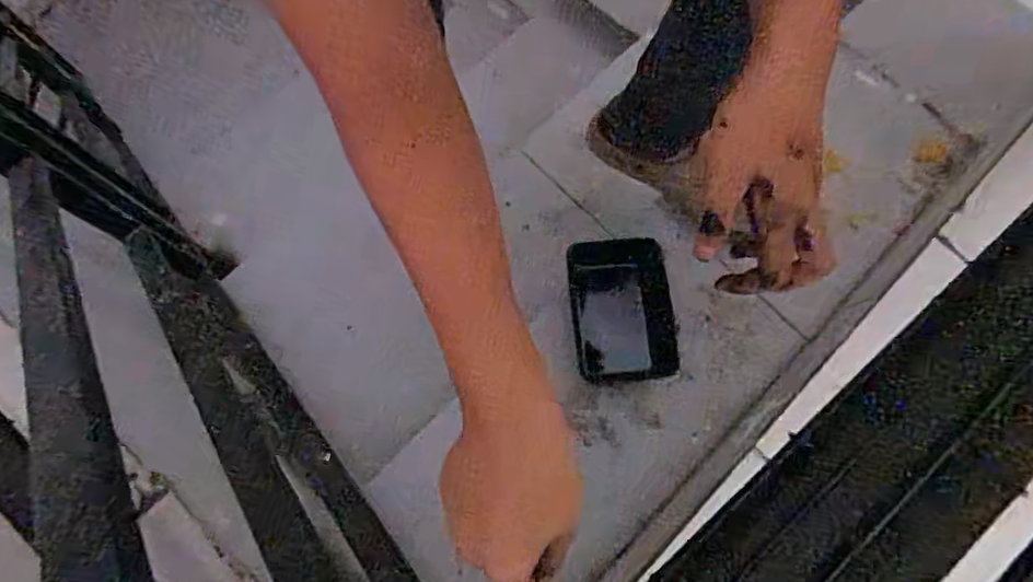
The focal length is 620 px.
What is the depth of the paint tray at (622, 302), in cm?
78.0
